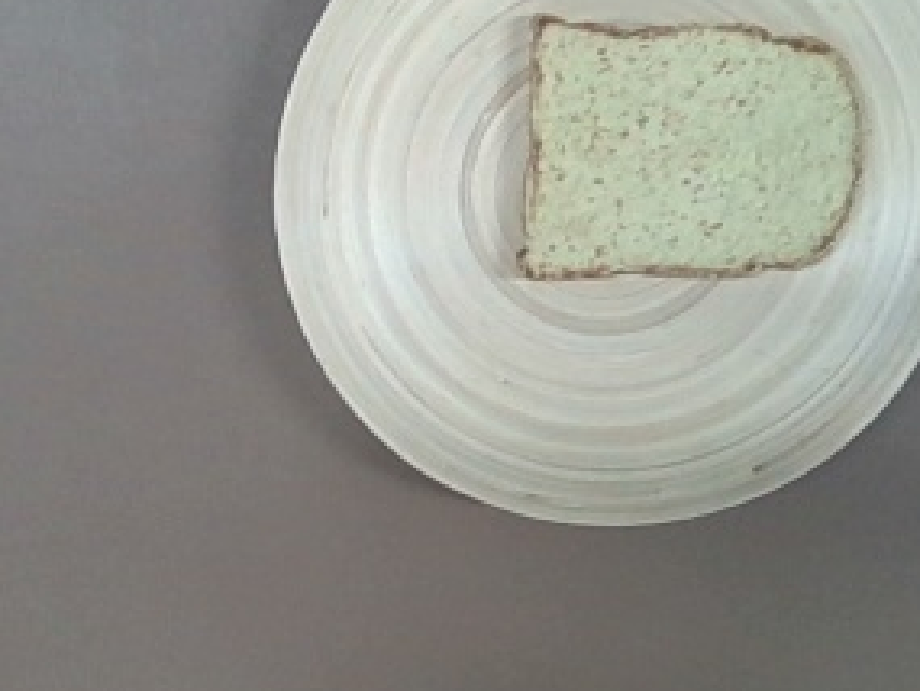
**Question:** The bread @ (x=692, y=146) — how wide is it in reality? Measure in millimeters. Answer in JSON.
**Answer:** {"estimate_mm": 142}

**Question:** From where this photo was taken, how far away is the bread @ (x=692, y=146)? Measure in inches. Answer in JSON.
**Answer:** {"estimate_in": 21.6}

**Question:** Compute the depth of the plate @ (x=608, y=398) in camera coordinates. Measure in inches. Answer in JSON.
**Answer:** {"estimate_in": 22.9}

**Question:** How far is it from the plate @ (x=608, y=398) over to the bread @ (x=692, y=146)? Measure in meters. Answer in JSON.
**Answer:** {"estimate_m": 0.121}

